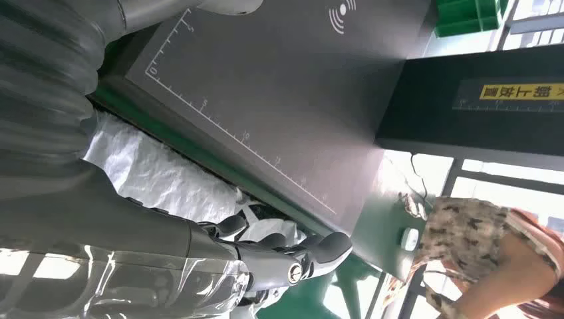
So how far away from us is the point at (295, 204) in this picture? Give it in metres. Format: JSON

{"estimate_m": 0.367}

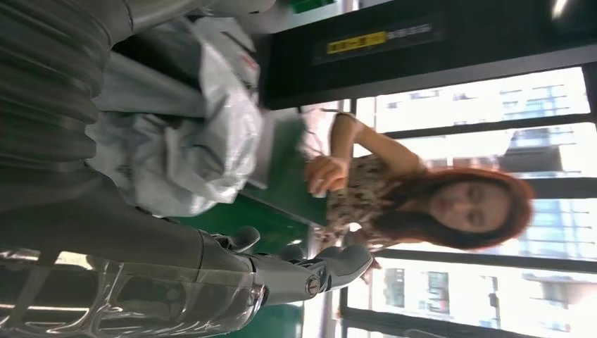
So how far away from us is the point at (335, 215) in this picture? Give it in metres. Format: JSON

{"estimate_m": 0.947}

